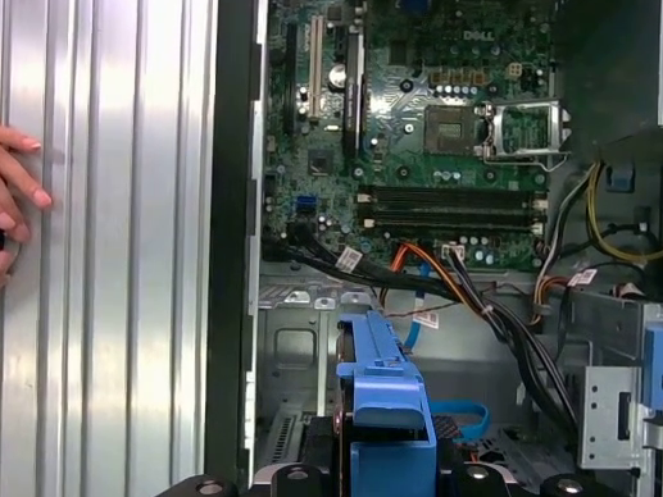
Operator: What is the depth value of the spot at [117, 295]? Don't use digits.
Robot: forty-six centimetres
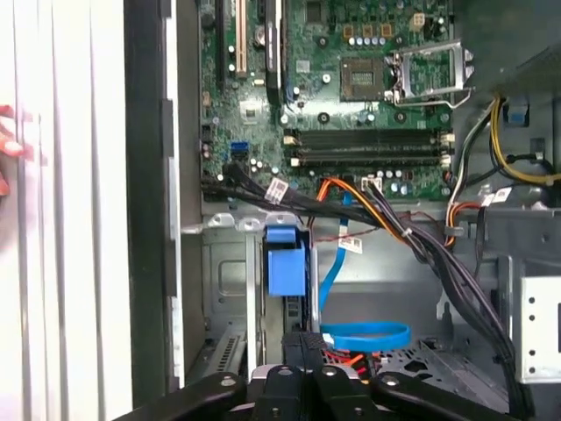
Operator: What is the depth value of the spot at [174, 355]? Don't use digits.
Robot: nineteen centimetres
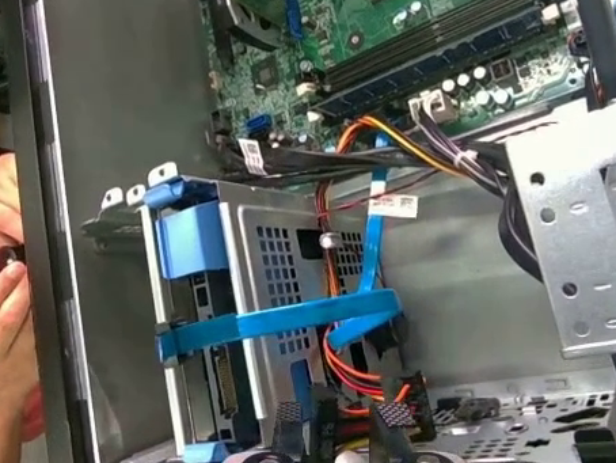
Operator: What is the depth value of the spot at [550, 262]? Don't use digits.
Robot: fourteen centimetres
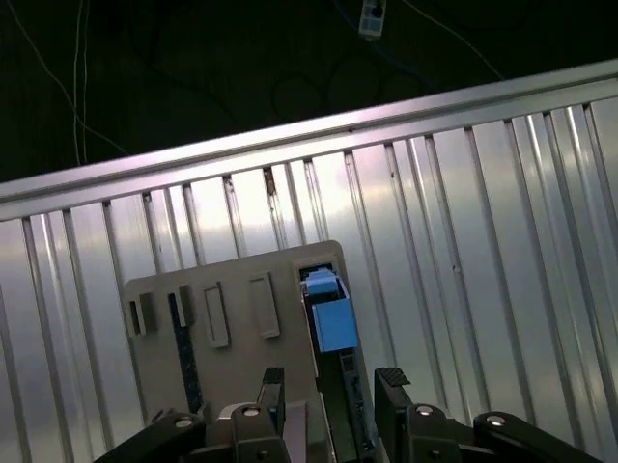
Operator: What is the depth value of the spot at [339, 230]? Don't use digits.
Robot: thirty-seven centimetres
